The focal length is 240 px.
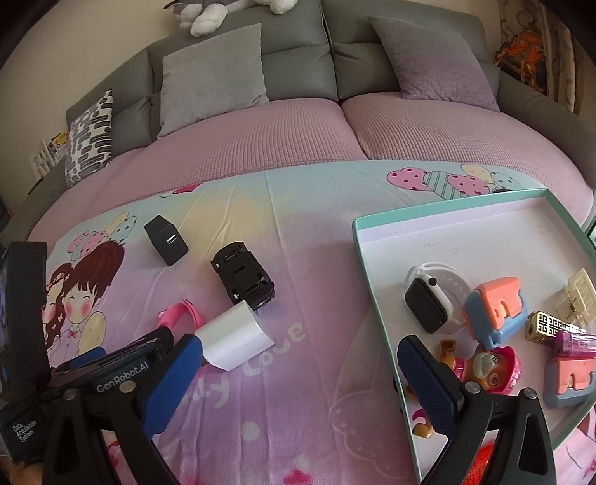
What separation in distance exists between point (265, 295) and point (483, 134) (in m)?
0.555

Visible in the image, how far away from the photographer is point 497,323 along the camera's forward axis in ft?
0.316

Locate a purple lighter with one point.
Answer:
[578,342]

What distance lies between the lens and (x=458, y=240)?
192 mm

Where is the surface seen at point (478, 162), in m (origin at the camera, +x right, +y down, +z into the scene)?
(0.338, -0.162, 0.337)

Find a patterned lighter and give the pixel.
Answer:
[547, 326]

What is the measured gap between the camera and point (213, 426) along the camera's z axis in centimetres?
12.4

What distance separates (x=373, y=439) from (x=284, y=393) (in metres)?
0.068

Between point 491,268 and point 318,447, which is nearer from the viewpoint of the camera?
point 318,447

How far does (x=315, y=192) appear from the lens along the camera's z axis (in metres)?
0.278

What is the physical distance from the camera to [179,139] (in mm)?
585

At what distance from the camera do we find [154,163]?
50.6 centimetres

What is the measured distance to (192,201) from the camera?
318 millimetres

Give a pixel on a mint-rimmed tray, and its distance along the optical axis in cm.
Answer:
(376, 303), 14.2 cm

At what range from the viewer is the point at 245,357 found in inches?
5.86

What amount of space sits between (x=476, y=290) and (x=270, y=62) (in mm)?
901

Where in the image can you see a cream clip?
(582, 303)

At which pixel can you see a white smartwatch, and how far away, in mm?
[430,299], 132 mm

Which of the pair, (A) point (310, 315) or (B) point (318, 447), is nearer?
(B) point (318, 447)

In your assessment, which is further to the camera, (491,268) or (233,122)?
(233,122)

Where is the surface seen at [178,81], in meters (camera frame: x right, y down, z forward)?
(-0.414, -0.580, 0.623)

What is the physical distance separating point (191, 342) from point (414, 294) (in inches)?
5.52
